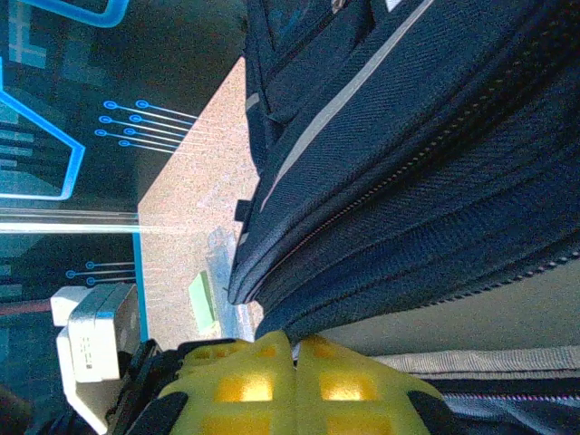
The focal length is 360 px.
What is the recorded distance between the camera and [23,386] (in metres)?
0.664

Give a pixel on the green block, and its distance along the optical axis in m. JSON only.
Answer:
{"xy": [204, 300], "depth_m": 0.505}

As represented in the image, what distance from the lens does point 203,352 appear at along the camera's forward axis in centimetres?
23.4

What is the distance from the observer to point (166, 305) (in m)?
0.656

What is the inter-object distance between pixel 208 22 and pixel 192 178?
243 mm

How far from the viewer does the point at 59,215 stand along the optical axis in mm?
768

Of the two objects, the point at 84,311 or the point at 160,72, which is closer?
the point at 84,311

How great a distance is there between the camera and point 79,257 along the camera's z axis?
0.791 m

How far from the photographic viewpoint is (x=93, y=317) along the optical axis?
18.1cm

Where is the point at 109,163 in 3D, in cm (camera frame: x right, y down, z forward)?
(-32.7, -10.4, 63.3)

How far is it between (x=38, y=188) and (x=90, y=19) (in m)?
0.429

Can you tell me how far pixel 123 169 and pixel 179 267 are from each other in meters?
0.222

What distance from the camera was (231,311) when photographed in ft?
1.499

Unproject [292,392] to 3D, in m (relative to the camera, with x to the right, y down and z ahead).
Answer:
(0.000, 0.030, 0.062)

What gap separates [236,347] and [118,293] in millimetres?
83

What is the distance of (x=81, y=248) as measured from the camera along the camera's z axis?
2.622ft

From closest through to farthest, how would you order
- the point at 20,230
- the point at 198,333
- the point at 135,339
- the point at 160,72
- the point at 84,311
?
1. the point at 84,311
2. the point at 135,339
3. the point at 160,72
4. the point at 198,333
5. the point at 20,230

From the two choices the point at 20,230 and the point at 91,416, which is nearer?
the point at 91,416
